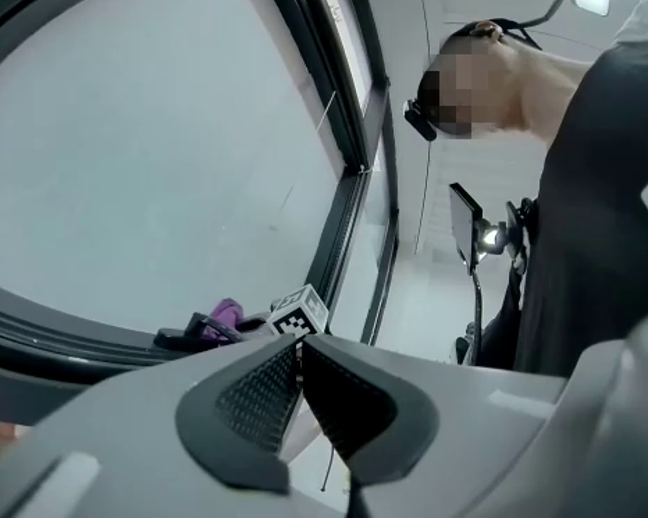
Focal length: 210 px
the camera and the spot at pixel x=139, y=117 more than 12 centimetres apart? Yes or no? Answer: yes
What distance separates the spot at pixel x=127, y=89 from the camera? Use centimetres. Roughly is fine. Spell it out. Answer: fifteen centimetres
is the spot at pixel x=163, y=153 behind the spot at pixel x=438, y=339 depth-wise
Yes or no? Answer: no
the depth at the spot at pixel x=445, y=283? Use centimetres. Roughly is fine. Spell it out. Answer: three hundred ninety-six centimetres
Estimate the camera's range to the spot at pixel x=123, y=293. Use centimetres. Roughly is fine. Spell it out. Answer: twenty-two centimetres
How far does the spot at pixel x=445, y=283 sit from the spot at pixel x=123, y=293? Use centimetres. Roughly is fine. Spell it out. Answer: four hundred sixty-four centimetres
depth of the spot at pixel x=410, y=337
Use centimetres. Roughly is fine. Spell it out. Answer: three hundred seventy-four centimetres
